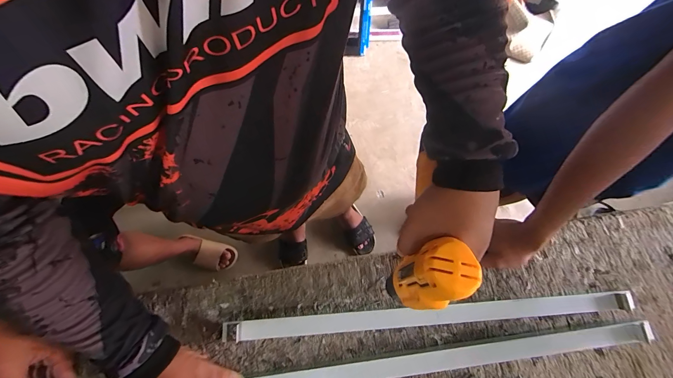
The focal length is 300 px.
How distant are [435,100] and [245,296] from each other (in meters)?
0.38

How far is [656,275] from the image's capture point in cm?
46.5

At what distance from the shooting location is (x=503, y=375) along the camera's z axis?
1.382 feet

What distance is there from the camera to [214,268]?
3.851 ft

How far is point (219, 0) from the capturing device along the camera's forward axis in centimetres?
16.1

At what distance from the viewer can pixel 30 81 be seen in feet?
0.46

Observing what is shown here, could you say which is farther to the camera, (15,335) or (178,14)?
(15,335)

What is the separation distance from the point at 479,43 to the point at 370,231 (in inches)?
41.42

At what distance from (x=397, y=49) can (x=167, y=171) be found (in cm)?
165.7

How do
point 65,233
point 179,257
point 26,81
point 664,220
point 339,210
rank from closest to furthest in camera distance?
point 26,81 → point 65,233 → point 664,220 → point 339,210 → point 179,257

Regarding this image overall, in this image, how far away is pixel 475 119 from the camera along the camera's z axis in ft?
0.84

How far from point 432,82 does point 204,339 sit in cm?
45.2

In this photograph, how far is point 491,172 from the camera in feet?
0.90

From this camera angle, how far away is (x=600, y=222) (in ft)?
1.61

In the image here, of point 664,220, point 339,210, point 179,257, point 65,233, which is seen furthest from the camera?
point 179,257

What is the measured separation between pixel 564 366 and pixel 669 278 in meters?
0.23

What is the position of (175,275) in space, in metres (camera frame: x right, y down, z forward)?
(-0.591, 0.316, 1.085)

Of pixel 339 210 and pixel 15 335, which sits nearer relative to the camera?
pixel 15 335

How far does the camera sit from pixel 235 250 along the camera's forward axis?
1204 mm

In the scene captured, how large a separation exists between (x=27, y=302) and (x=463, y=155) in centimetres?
41.6

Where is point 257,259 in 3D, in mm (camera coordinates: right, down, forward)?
(-321, 289, 1205)

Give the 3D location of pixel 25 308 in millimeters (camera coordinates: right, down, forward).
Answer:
(-286, 110, 272)

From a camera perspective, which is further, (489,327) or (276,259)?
(276,259)
